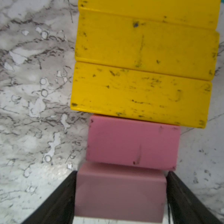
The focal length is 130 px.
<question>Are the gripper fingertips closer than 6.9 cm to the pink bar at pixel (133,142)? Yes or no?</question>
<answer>Yes.</answer>
